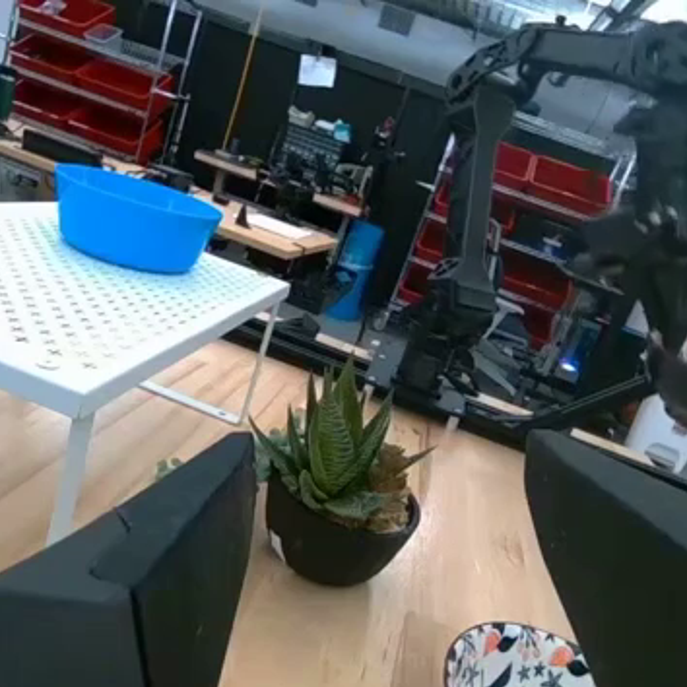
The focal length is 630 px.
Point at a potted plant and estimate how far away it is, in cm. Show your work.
Location: (340, 501)
Edges: (287, 418), (396, 549)
Apparent span = sqrt((396 - 287)**2 + (549 - 418)**2) = 170 px
Actual span ~ 10.3 cm
Depth = focal length * actual span / apparent span = 630 * 10.3 / 170 = 38.2 cm
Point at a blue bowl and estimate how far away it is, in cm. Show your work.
Location: (132, 222)
Edges: (60, 204), (206, 241)
Apparent span = sqrt((206 - 60)**2 + (241 - 204)**2) = 151 px
Actual span ~ 9.9 cm
Depth = focal length * actual span / apparent span = 630 * 9.9 / 151 = 41.3 cm
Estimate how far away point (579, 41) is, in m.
0.62
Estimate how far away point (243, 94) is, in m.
3.39
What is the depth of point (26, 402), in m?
0.49
